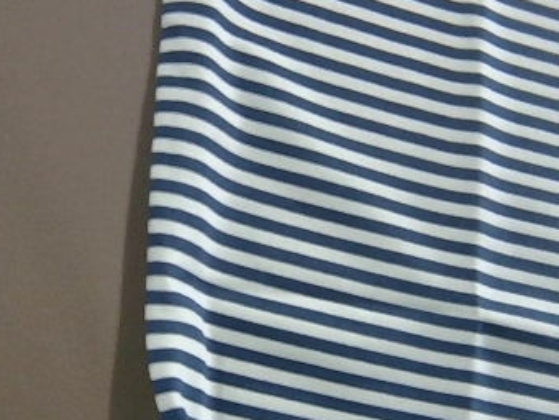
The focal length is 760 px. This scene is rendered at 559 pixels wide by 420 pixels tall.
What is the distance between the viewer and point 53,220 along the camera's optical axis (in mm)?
169

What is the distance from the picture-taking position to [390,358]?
0.19 meters

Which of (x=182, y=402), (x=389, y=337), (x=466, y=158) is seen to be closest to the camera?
(x=182, y=402)

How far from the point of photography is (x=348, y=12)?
209 millimetres

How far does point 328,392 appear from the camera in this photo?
18.1 centimetres

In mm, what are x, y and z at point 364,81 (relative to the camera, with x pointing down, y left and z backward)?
(-33, -22, -205)

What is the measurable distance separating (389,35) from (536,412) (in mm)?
104

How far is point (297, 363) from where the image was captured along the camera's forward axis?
18.0 centimetres

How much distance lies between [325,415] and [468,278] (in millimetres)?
52

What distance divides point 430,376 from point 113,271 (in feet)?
0.27

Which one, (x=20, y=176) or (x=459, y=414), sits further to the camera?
(x=459, y=414)

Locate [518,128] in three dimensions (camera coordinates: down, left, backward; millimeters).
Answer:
(-22, -64, -217)

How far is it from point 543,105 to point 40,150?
0.447 feet

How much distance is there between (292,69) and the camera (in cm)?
19.8

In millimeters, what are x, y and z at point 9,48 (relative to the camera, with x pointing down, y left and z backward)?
(-38, 63, -174)

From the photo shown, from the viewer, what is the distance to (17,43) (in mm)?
175

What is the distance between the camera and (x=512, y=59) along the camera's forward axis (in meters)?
0.22

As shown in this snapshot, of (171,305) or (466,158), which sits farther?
(466,158)

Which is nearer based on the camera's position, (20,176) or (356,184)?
(20,176)

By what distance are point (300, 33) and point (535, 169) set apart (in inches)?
2.88

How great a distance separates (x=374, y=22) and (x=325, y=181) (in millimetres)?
48

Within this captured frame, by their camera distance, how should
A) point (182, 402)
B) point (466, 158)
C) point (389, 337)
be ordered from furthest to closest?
point (466, 158)
point (389, 337)
point (182, 402)

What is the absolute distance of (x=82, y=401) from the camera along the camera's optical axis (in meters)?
0.16
